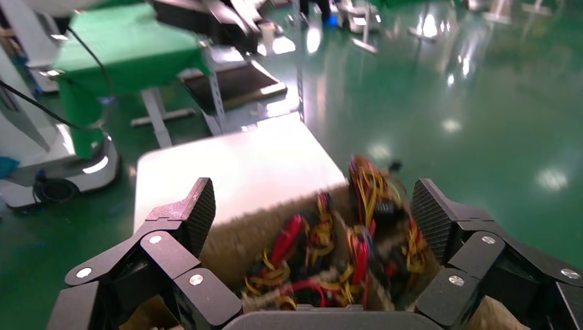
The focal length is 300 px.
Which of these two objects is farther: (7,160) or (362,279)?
(7,160)

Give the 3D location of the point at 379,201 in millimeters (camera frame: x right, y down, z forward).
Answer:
(119, 49, 408)

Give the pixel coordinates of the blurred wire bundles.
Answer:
[330, 254]

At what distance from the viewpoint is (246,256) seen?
422 millimetres

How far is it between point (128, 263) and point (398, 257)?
34.1 cm

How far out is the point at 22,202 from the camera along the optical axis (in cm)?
161.9

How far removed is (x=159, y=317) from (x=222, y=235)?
0.537ft

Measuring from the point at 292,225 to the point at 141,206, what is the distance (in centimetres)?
53.1

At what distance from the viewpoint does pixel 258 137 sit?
986 mm

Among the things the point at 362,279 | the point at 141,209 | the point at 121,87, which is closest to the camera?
the point at 362,279

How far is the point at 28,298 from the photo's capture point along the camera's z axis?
1210 millimetres

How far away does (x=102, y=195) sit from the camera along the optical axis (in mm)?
1677

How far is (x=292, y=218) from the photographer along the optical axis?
1.366ft

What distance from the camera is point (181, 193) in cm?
79.6

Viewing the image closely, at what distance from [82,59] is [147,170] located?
709 millimetres

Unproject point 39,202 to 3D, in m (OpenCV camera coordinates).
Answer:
(-1.366, 0.206, 1.631)

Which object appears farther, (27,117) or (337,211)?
(27,117)

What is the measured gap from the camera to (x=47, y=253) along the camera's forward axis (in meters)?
1.381
